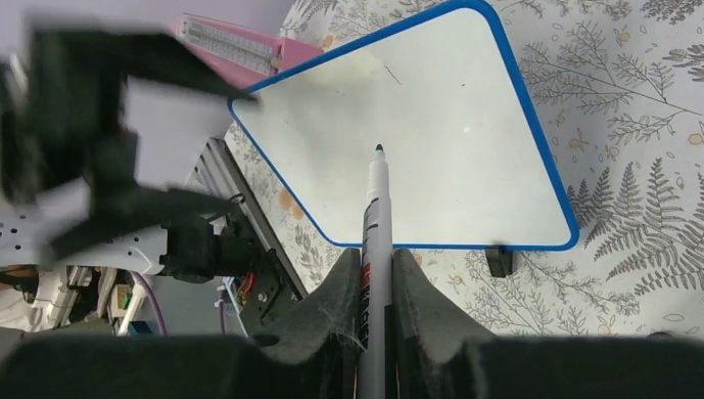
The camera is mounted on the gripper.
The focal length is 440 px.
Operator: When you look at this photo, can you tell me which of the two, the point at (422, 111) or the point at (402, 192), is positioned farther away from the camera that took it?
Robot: The point at (402, 192), by depth.
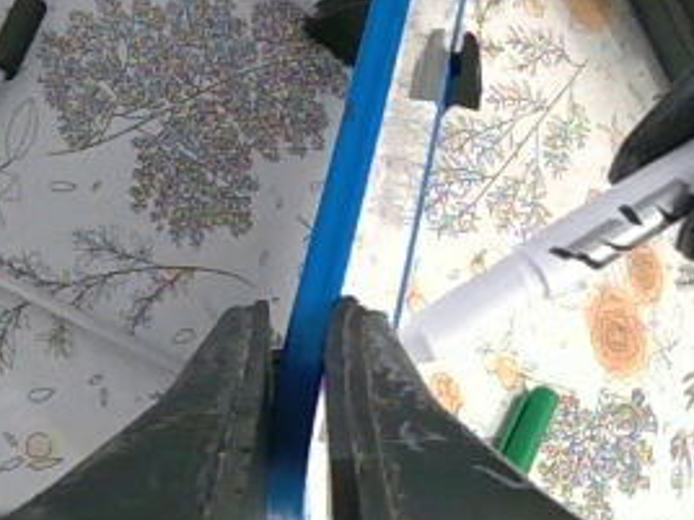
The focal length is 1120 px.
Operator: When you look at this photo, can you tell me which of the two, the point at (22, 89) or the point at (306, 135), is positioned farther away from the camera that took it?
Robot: The point at (306, 135), by depth.
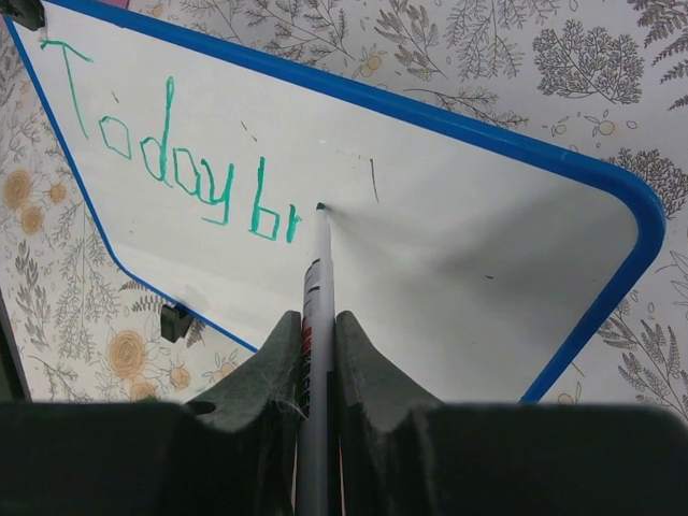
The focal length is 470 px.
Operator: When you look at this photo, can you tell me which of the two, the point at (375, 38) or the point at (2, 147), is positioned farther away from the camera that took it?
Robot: The point at (2, 147), by depth.
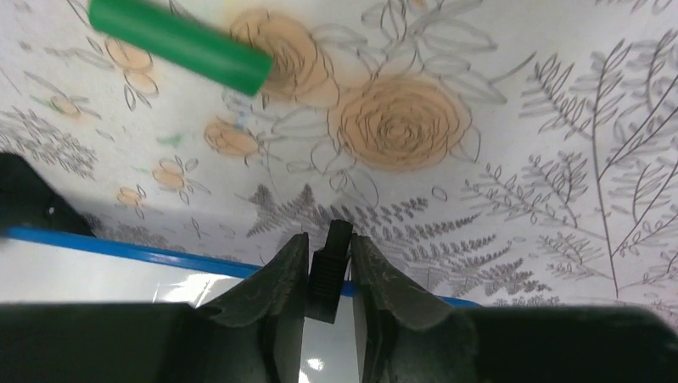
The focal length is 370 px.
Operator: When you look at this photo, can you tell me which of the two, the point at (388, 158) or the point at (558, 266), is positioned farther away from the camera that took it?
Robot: The point at (558, 266), by depth.
